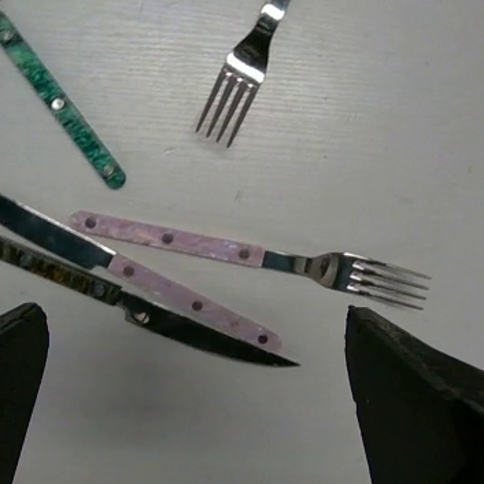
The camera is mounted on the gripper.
Input: Find the left/right offset of the teal-handled knife relative to the tips of the gripper.
Output: 0.078m to the left
Input: Work out how far the teal-handled knife is from the camera's viewpoint.
Output: 0.308m
